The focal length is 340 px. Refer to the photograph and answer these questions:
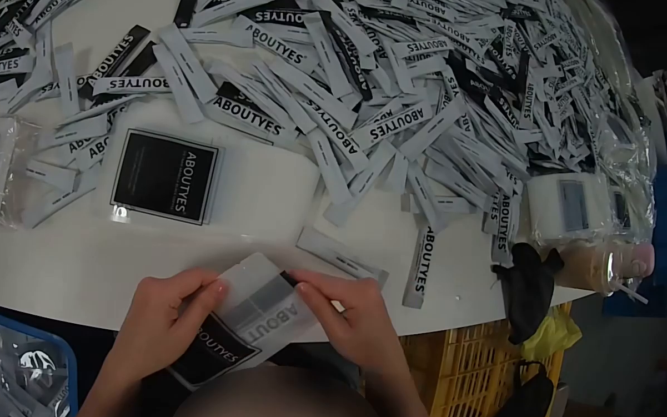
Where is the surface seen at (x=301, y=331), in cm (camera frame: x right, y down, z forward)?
(-2.6, 11.6, 30.7)

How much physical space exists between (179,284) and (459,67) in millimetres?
484

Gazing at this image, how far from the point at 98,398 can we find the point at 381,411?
0.892 feet

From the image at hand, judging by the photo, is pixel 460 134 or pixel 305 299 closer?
pixel 305 299

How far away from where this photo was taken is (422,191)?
1.392 ft

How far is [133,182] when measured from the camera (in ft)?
1.01

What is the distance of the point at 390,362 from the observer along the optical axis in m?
0.29

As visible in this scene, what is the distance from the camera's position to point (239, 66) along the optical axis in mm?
378

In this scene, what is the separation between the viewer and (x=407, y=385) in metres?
0.31

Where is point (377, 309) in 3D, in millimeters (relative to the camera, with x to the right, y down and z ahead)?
(40, 85, 281)

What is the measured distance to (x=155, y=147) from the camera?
1.057 feet

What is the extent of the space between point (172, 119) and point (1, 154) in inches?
8.21

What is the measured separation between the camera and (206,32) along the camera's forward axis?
36.4 centimetres

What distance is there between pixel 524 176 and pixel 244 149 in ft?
1.42

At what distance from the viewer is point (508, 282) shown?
475 mm

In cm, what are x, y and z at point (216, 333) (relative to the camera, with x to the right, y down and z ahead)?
(-10.3, 11.7, 28.6)

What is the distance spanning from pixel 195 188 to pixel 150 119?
92mm

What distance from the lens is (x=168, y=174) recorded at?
328 millimetres

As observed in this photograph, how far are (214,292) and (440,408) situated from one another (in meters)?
0.49
